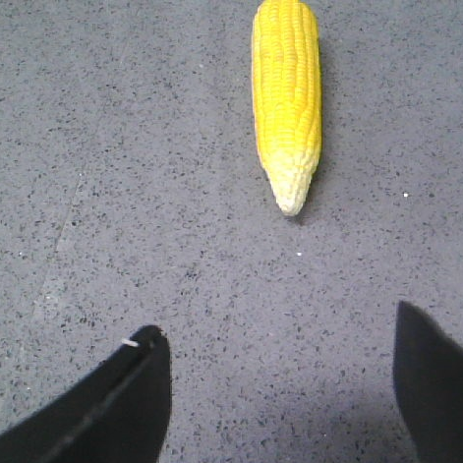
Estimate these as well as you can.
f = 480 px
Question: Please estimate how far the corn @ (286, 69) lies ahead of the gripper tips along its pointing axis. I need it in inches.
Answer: 9.6 in

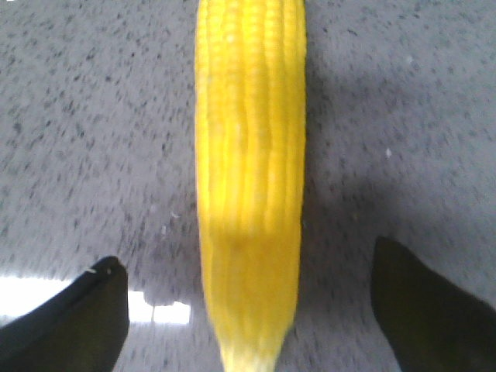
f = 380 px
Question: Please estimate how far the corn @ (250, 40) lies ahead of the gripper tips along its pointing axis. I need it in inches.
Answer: 2.6 in

